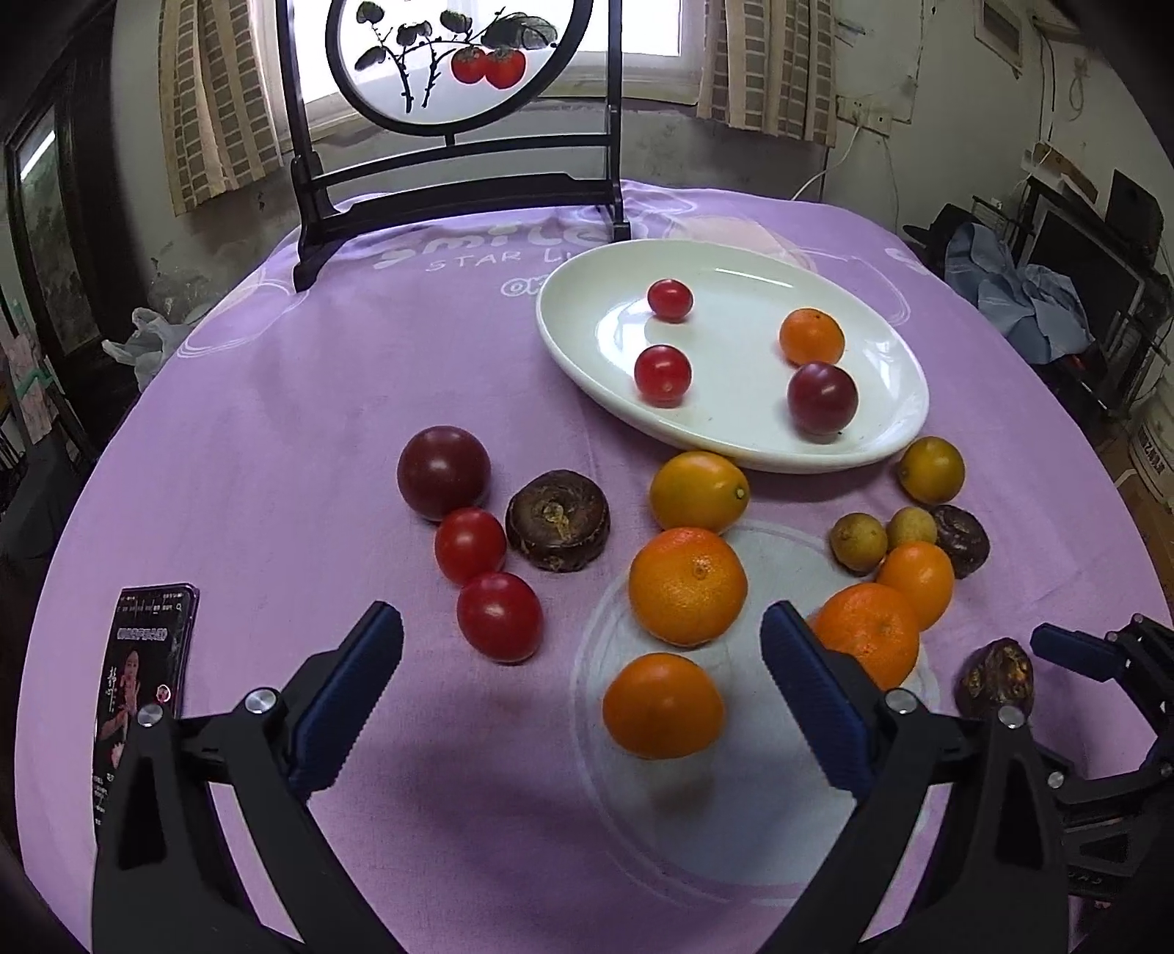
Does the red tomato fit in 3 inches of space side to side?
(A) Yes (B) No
A
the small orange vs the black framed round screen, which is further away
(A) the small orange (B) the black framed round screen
B
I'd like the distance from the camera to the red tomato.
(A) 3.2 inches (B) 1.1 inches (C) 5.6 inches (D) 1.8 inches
C
